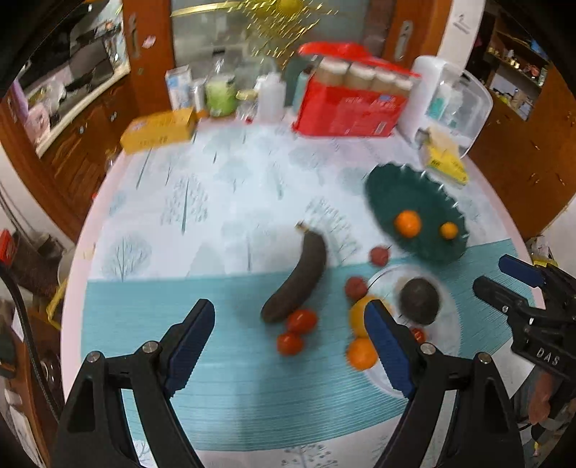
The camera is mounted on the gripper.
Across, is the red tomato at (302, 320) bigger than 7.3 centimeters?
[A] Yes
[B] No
[B] No
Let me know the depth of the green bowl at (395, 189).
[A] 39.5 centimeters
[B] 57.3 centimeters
[A] 39.5 centimeters
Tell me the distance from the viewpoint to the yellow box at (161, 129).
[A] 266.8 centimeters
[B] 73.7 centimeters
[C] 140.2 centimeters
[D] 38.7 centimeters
[D] 38.7 centimeters
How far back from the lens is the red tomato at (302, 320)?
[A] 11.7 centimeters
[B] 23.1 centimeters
[B] 23.1 centimeters
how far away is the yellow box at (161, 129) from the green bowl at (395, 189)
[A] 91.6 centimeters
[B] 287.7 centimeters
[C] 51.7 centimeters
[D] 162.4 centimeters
[C] 51.7 centimeters
